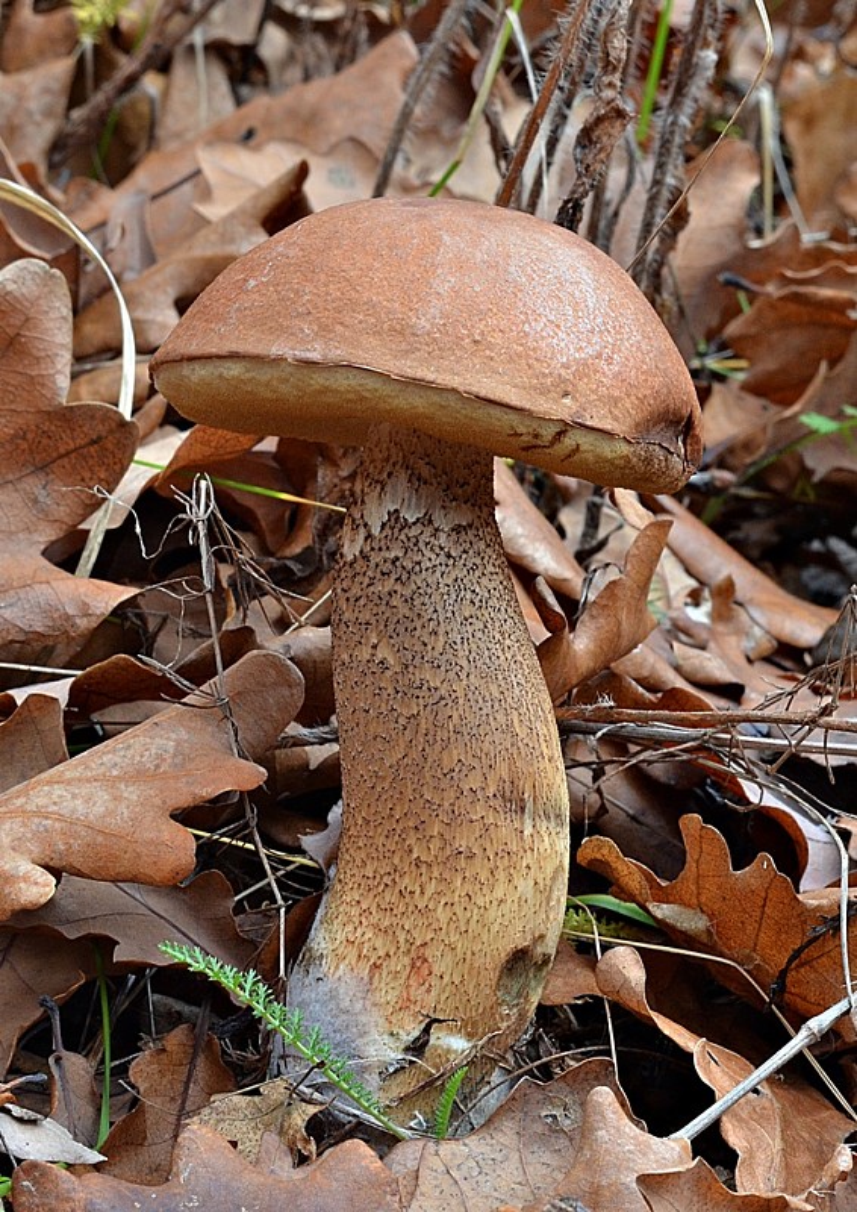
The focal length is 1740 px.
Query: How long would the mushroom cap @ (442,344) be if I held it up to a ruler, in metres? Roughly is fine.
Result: approx. 0.08 metres
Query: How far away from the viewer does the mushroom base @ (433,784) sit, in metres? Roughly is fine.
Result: approx. 0.30 metres
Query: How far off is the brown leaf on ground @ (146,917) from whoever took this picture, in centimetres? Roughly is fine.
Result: approx. 31 centimetres
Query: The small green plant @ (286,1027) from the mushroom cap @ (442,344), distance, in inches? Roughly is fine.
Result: approx. 5 inches
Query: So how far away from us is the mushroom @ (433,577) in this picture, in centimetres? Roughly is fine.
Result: approx. 31 centimetres
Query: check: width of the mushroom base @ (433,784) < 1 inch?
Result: no
